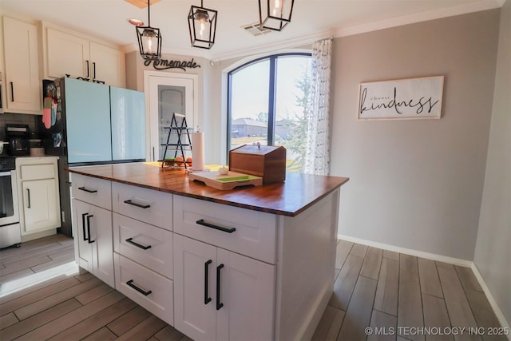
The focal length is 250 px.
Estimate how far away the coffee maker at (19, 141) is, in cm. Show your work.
Edges: (17, 124), (17, 156)
True size: about 36.2 cm
Apparent size = 156 - 124 = 32 px
Distance = focal length * true size / apparent size = 250 * 36.2 / 32 = 282.8 cm
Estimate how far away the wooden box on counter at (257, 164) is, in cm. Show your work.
Edges: (228, 164), (286, 164)
True size: about 34.6 cm
Apparent size = 286 - 228 = 58 px
Distance = focal length * true size / apparent size = 250 * 34.6 / 58 = 149.1 cm
